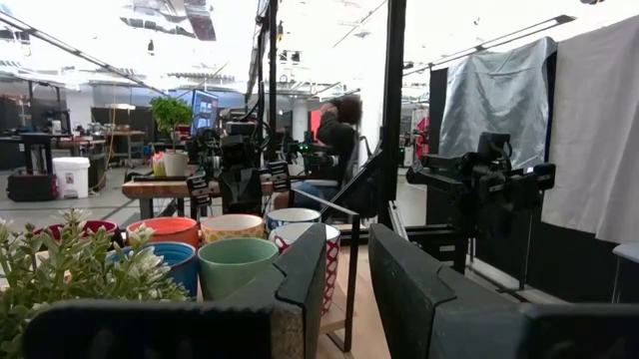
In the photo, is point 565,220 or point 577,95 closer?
point 577,95

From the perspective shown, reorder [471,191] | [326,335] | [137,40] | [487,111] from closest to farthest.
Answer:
[326,335] → [471,191] → [487,111] → [137,40]

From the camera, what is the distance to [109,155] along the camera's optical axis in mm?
5202

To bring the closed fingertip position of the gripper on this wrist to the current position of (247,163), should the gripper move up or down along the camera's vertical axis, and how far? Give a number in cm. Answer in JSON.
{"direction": "up", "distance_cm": 5.5}

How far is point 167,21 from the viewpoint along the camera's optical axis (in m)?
4.75

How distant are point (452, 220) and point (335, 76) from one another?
4440 mm

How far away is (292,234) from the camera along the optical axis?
1.382ft

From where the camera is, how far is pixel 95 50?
4.84 m

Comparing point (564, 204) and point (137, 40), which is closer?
point (564, 204)

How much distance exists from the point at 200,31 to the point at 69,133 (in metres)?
2.76

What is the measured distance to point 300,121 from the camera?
16.656 ft

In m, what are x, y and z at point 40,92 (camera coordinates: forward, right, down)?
(5.123, -4.503, -1.444)

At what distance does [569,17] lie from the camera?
261.8 cm

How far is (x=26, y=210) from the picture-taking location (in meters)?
4.49

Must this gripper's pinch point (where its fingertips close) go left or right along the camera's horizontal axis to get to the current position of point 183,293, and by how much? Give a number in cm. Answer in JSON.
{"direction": "left", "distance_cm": 8.6}

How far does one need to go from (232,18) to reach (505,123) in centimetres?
400.2

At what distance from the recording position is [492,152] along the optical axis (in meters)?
0.81

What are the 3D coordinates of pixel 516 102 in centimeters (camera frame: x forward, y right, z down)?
(238.4, 144.9, -59.6)

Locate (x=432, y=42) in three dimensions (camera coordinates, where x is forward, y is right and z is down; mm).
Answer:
(4162, 1438, -1814)

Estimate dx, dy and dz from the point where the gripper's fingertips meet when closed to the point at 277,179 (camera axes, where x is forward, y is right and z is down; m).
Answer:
(0.498, -0.094, -0.025)

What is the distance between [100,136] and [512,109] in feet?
18.90

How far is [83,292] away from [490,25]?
412.0 centimetres

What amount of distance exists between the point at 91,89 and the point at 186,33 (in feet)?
6.26

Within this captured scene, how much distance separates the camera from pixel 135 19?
4716mm

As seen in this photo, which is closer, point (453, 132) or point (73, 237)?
point (73, 237)

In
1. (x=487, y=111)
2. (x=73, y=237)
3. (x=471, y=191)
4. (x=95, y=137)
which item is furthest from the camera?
(x=95, y=137)

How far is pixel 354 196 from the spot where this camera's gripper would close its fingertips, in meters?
0.78
